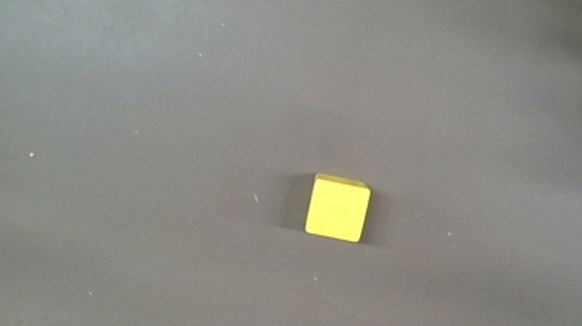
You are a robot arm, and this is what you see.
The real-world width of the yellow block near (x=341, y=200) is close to 5.0 centimetres.
